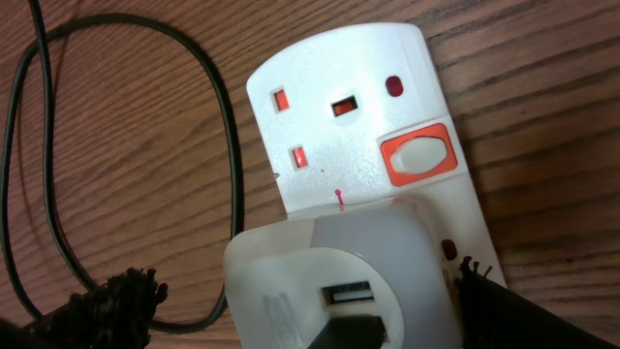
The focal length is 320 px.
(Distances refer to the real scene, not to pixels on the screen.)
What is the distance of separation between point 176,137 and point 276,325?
0.406 ft

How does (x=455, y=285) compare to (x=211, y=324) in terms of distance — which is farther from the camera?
(x=211, y=324)

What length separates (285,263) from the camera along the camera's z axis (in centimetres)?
8.5

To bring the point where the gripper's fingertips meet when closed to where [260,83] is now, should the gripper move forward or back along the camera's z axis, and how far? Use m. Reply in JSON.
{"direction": "forward", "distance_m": 0.024}

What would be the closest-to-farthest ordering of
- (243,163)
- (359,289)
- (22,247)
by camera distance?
(359,289), (243,163), (22,247)

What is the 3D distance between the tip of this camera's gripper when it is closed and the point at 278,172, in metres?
0.04

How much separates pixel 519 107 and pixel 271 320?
107 millimetres

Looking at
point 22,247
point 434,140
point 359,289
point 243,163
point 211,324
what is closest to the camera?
point 359,289

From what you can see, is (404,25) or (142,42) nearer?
(404,25)

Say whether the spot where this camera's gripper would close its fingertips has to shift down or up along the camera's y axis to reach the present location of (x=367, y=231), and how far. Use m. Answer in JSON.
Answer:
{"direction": "up", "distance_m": 0.020}

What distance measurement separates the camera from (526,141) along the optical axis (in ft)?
0.35

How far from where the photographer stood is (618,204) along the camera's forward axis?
0.10 meters

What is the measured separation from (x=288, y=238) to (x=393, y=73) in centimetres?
6.1

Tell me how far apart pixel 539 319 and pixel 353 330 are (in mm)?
39

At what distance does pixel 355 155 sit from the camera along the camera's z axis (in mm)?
106

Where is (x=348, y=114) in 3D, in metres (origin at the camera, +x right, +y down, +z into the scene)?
(0.014, -0.020, 0.106)

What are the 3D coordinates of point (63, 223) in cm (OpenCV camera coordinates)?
(-18.1, 3.8, 23.1)

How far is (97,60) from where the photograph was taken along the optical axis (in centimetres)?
19.3

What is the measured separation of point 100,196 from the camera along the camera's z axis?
20.9cm

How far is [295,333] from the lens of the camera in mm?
87

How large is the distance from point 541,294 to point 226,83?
0.520 feet

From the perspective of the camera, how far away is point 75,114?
0.687ft

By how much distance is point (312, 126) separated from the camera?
11.2 centimetres

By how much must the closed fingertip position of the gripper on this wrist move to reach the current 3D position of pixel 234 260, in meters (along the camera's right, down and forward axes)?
(-0.022, -0.008, 0.000)

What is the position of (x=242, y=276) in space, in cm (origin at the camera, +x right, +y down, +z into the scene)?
(-1.9, 3.0, 9.2)

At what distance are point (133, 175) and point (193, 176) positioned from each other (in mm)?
49

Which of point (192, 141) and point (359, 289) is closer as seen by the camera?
point (359, 289)
